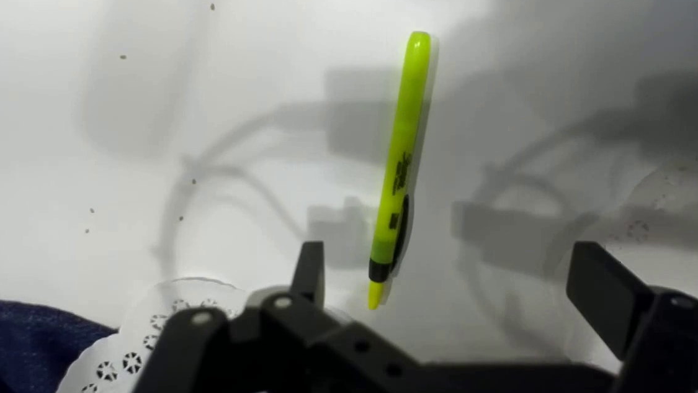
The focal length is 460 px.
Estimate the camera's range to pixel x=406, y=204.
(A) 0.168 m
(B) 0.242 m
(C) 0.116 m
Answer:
(B)
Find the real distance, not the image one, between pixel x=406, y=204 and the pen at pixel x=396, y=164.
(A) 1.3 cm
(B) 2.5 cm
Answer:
(B)
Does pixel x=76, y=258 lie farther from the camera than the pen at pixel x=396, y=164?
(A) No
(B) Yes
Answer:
(B)
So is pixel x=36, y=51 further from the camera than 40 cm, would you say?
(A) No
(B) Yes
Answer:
(A)
